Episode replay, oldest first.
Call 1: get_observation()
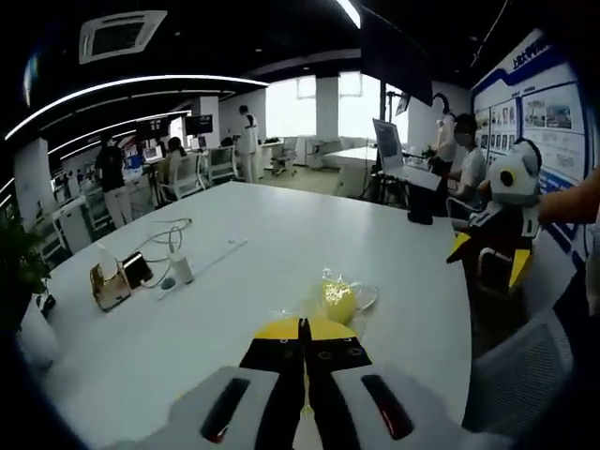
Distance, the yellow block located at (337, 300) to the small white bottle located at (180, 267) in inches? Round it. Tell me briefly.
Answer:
Close to 13 in.
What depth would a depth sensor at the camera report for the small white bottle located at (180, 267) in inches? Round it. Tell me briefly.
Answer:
14 in, roughly.
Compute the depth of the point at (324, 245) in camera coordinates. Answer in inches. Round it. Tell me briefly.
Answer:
About 20 in.
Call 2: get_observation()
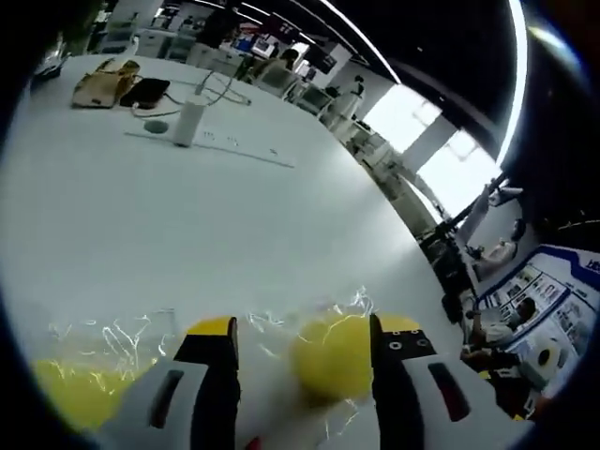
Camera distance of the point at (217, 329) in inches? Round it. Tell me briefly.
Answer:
Depth: 3 in.
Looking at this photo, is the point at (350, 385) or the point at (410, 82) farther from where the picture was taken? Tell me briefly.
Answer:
Probably the point at (410, 82).
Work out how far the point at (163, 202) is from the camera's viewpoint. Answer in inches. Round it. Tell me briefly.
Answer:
About 6 in.
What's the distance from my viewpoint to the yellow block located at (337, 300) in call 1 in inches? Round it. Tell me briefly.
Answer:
Roughly 12 in.
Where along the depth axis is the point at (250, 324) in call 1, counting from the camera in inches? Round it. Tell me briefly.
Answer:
It's about 11 in away.
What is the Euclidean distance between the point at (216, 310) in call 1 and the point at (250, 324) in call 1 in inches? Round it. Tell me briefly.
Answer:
Somewhere around 3 in.
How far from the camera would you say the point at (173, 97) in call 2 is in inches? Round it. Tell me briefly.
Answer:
I'd estimate 11 in.
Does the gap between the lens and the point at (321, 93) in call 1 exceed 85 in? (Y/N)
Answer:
Y
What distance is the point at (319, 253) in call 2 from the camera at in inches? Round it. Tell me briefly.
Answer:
It's roughly 10 in from the lens.
